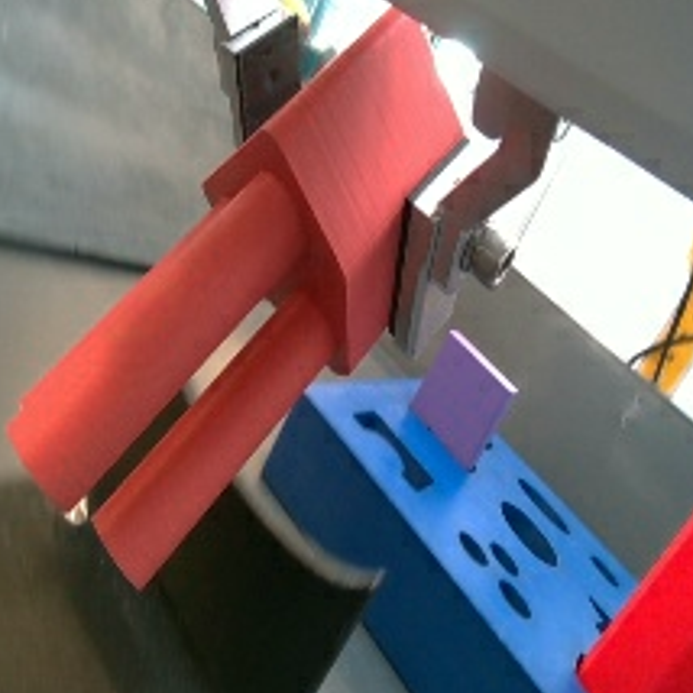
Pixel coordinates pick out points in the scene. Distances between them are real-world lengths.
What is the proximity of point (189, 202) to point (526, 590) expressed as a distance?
33.6cm

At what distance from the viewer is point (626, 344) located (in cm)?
91.8

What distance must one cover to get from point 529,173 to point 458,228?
0.055 feet

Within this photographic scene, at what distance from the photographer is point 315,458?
0.279 metres

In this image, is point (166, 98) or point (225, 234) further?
point (166, 98)

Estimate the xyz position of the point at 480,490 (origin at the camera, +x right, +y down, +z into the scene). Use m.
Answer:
(0.087, 0.071, 0.336)

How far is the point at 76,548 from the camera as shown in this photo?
181mm

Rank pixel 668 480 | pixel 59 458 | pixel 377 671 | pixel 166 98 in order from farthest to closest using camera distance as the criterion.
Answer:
pixel 668 480
pixel 166 98
pixel 377 671
pixel 59 458

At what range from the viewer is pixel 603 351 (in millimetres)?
528

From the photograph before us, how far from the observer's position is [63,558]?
175 mm

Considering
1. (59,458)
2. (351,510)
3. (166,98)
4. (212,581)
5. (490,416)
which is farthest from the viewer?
(166,98)

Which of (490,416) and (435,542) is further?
(490,416)

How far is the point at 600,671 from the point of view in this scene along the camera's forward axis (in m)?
0.237

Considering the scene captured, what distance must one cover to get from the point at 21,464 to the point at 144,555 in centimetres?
13.6

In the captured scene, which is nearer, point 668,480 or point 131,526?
point 131,526

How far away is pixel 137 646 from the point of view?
0.561 ft

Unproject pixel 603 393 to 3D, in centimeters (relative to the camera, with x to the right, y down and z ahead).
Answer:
(25.8, 3.5, 52.1)

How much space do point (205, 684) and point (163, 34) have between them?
1.318 ft

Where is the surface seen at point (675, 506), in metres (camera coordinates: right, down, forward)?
(0.303, 0.111, 0.484)

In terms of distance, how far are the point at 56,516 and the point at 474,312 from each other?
18.69 inches

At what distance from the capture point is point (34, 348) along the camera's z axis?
0.251 meters

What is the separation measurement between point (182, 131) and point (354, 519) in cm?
30.5

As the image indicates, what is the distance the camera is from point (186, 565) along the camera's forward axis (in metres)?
0.189
